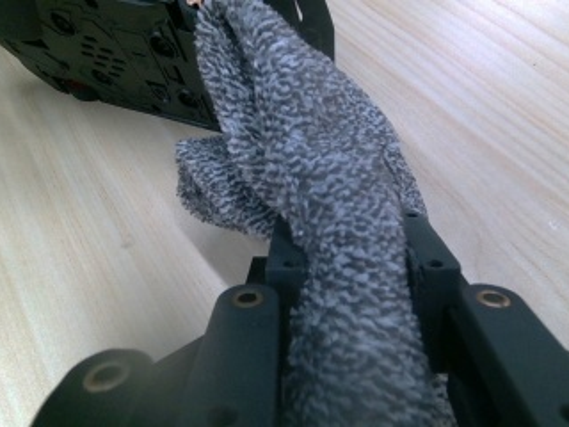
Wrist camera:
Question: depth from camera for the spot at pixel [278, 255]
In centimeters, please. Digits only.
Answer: 8.3

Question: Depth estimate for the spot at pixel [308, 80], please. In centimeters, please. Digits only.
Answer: 9.4

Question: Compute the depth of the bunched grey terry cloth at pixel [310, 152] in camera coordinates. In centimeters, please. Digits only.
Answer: 9.0

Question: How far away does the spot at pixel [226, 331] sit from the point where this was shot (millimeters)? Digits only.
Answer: 64

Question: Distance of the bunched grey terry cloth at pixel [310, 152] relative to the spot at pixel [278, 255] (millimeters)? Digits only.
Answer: 25

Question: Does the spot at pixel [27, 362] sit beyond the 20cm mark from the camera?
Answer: no

